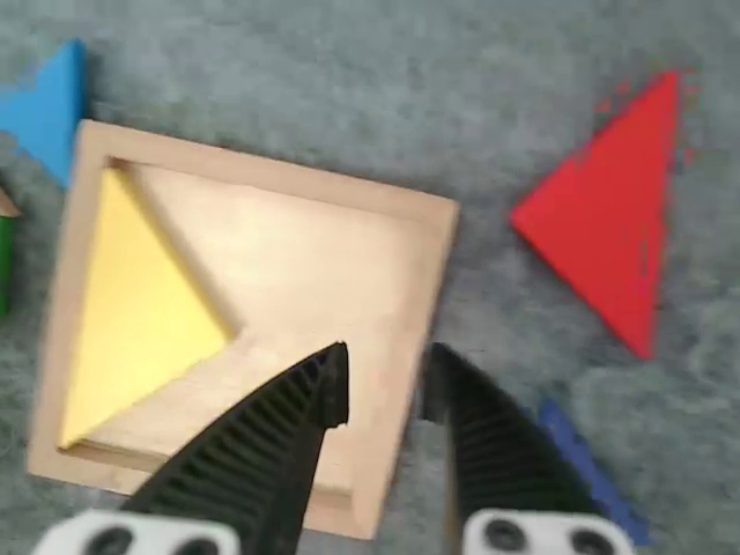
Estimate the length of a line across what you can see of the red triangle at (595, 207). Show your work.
Actual size ≈ 4.8 cm
Edge pixels: (522, 199), (665, 215)
Size in pixels = √((665 - 522)² + (215 - 199)²) = 144 px
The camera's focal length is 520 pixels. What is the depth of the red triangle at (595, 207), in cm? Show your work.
Distance = focal length · actual size / size in pixels = 520 · 4.8 / 144 = 17.3 cm
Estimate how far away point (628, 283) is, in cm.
17.7
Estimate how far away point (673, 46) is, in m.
0.17
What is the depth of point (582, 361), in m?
0.18
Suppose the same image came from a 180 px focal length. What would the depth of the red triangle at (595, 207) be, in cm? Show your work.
Distance = focal length · actual size / size in pixels = 180 · 4.8 / 144 = 6.0 cm
